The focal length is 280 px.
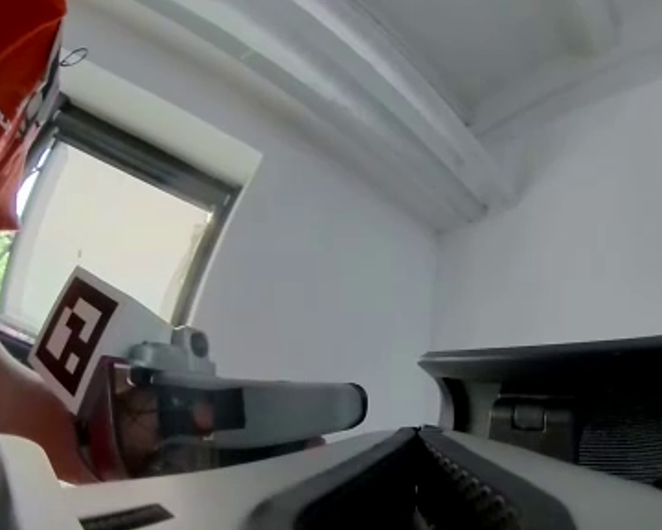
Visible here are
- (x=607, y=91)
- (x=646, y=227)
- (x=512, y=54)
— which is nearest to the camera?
(x=646, y=227)

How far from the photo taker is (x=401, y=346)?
1.296 m

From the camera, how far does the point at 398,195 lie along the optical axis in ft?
4.931

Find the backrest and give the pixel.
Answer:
[607,407]

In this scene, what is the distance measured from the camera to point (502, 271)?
47.40 inches

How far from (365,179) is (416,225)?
0.419m

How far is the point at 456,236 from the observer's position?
1558 mm

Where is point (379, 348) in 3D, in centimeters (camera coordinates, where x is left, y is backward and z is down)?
(-20.9, -121.7, 38.0)

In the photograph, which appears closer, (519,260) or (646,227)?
(646,227)

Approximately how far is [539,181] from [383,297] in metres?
1.087

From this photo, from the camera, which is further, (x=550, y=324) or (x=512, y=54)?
(x=512, y=54)

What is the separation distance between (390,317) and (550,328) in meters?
0.741

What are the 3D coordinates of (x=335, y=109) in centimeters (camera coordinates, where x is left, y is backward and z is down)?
(0.9, -112.9, -65.6)

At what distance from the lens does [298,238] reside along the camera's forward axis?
1.136 metres

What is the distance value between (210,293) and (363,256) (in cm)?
67.2

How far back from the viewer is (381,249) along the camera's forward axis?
1.376 metres

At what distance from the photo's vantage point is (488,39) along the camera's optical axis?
1601 millimetres

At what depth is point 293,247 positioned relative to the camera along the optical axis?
1113 millimetres
